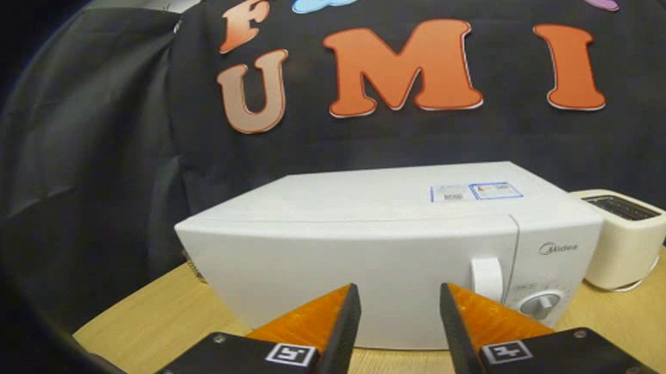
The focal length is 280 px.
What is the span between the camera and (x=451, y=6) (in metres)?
0.508

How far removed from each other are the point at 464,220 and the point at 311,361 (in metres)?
0.168

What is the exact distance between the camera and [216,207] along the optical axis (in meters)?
0.357

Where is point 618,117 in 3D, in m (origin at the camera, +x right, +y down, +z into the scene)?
(0.670, -0.207, 0.395)

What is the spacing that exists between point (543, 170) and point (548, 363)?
2.111 feet

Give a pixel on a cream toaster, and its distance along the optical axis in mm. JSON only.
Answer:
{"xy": [624, 234], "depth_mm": 210}

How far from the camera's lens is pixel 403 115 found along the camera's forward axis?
0.629m

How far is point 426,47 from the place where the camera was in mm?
562

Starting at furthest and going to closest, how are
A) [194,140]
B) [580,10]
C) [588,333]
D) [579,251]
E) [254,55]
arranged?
[194,140] → [254,55] → [580,10] → [579,251] → [588,333]

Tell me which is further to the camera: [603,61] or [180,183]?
[180,183]

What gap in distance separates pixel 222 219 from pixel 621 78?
884 millimetres

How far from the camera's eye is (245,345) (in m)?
0.081

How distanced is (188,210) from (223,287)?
2.732 feet

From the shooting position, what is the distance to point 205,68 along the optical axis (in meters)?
0.859

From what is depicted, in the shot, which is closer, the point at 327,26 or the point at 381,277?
the point at 381,277

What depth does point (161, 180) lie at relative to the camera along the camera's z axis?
935mm

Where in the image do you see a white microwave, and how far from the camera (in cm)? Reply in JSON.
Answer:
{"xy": [375, 247], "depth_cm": 20.6}

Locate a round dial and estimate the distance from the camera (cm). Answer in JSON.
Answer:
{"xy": [541, 302], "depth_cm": 17.3}

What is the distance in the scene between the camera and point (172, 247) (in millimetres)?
936

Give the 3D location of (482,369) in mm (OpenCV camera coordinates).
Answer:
(41, 66, 60)
